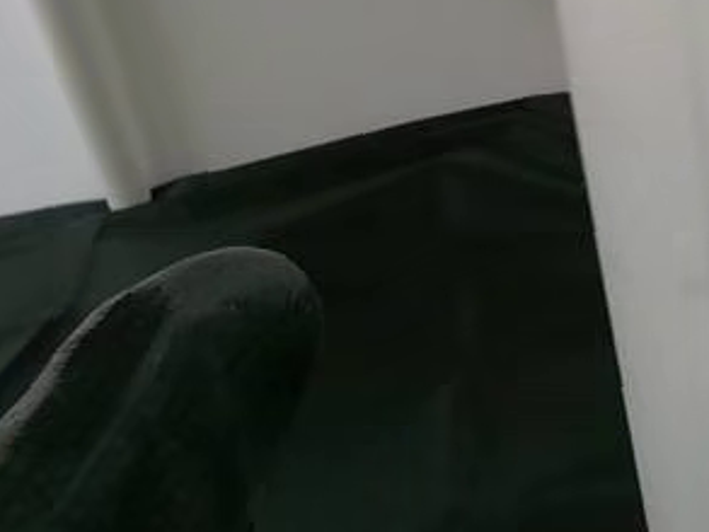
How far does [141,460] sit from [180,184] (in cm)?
51.5

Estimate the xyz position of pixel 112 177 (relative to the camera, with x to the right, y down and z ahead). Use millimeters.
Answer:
(-133, -51, 574)

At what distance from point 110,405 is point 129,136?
52.9cm

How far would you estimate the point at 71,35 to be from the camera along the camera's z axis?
557 mm

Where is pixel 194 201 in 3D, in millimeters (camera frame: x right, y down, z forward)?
(-82, -35, 537)

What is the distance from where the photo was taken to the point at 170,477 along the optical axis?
6.8 centimetres

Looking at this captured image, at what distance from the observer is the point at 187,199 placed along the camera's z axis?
0.55m

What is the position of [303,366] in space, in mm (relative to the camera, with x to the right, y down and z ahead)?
(-4, 9, 90)

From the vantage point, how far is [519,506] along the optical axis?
0.24 metres

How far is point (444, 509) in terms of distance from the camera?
24.3 centimetres

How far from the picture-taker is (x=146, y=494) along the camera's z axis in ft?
0.22

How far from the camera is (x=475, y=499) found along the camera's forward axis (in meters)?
0.24

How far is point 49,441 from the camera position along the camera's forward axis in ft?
0.22

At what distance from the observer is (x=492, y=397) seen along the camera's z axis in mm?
283
